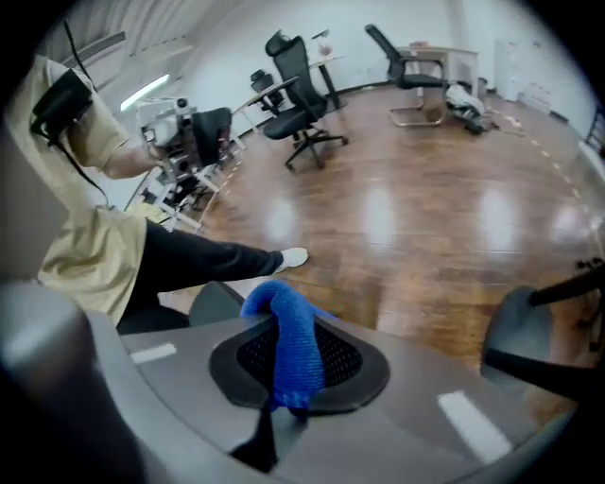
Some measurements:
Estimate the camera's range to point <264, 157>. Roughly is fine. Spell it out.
One hundred eighty-eight centimetres.

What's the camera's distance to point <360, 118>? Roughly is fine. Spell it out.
One hundred thirty-three centimetres.

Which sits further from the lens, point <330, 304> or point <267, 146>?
Point <267, 146>.

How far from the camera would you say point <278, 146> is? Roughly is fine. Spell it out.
One hundred eighty-three centimetres.

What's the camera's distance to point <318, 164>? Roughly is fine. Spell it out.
One hundred sixteen centimetres.

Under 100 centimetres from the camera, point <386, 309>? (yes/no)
Yes.

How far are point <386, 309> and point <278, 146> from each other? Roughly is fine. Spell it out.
Two hundred twenty centimetres.

